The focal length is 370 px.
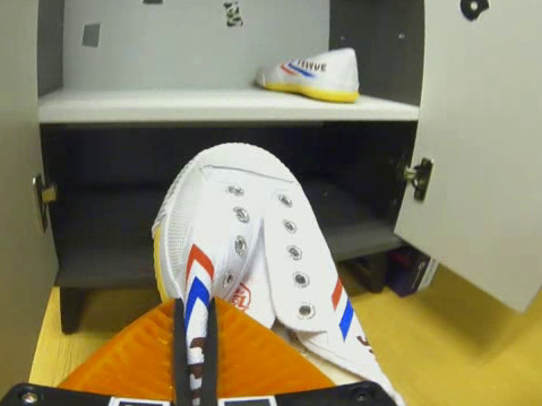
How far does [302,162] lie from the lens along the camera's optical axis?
68.7 cm

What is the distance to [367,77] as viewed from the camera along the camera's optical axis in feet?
1.791

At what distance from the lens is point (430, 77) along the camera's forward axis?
1.365 feet

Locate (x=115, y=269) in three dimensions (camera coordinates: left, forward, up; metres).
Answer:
(0.171, 0.382, -0.093)

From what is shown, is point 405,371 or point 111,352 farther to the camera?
point 405,371

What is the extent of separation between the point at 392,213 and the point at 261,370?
0.474 meters

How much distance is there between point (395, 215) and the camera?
526mm

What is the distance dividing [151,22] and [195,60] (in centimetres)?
9.9

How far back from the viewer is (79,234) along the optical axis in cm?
42.4

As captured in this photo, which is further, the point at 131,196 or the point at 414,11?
the point at 131,196

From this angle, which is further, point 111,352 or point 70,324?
point 70,324

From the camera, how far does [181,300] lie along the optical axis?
0.444 feet

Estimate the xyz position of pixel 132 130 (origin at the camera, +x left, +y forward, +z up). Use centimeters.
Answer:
(21.2, 51.8, 12.5)

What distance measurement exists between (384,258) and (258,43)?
44.5 cm

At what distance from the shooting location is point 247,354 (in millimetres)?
106

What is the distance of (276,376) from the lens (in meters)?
0.095

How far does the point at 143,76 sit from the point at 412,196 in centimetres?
44.6

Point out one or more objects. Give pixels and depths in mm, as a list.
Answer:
- yellow sole [337,96]: 403 mm
